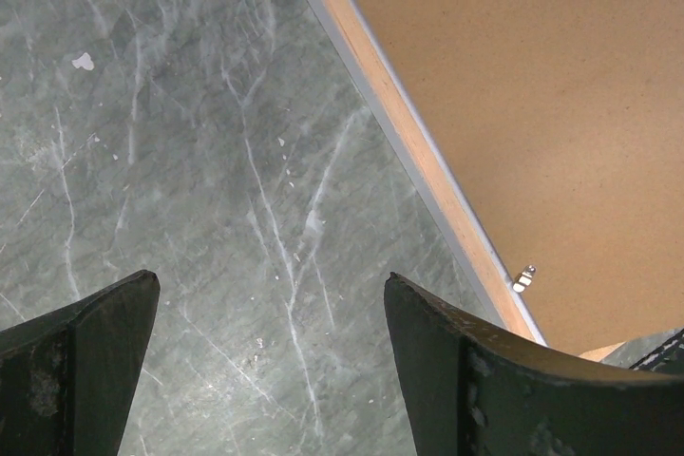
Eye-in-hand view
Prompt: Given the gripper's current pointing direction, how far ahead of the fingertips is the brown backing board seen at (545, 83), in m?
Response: 0.147 m

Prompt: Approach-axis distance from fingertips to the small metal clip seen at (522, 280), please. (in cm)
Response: 8.8 cm

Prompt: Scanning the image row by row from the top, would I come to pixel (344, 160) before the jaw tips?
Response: yes

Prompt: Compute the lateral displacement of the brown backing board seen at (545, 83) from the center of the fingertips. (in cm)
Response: right by 16.3 cm

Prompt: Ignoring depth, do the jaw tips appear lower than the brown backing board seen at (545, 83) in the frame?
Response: yes

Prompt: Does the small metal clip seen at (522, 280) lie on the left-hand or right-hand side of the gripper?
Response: right

